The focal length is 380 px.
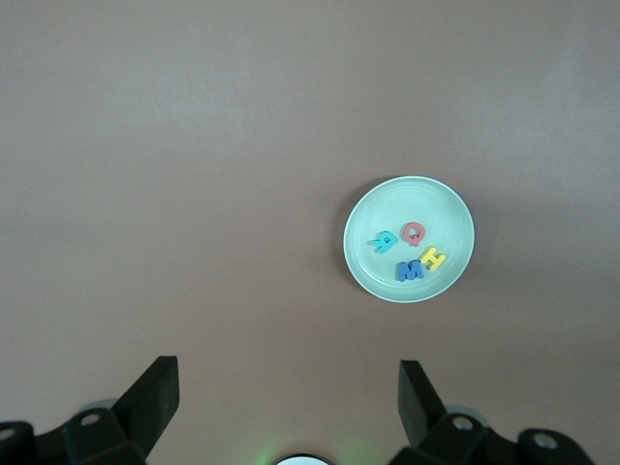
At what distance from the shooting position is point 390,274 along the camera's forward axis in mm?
605

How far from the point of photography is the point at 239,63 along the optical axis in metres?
0.537

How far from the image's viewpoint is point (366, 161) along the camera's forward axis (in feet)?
1.865

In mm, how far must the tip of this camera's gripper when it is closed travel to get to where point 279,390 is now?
546

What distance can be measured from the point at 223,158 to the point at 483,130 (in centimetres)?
39.3

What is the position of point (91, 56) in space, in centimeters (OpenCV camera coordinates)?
(-31.9, -25.9, 53.5)

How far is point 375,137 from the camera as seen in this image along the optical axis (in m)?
0.560

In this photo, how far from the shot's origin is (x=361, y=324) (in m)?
0.633

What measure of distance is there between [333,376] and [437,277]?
0.249 meters

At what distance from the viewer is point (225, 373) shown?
658mm

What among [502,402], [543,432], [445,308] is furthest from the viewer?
[502,402]

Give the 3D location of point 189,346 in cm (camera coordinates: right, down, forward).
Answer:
(-21.3, 18.9, 64.6)

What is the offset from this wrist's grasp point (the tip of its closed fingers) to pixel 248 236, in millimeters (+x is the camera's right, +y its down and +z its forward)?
(-92, -62, 434)

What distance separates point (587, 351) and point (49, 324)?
0.926 metres

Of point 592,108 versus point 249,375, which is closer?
point 592,108

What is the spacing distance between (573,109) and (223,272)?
58.7 cm

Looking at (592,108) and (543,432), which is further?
(592,108)

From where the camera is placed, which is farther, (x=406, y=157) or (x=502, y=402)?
(x=502, y=402)

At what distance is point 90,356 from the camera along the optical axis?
0.652m

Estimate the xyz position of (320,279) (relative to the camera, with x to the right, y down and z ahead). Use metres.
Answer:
(0.012, 0.070, 0.614)

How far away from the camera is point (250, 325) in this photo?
0.635 metres

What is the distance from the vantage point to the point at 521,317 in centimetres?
62.8

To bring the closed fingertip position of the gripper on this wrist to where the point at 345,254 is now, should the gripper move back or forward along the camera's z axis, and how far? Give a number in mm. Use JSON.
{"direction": "forward", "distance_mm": 408}

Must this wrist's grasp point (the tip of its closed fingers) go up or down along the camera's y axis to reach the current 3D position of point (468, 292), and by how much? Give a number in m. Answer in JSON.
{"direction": "down", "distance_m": 0.029}

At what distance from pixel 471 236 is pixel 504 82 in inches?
8.98

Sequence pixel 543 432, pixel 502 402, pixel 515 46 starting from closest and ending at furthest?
pixel 543 432, pixel 515 46, pixel 502 402

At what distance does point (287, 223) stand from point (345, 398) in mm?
334
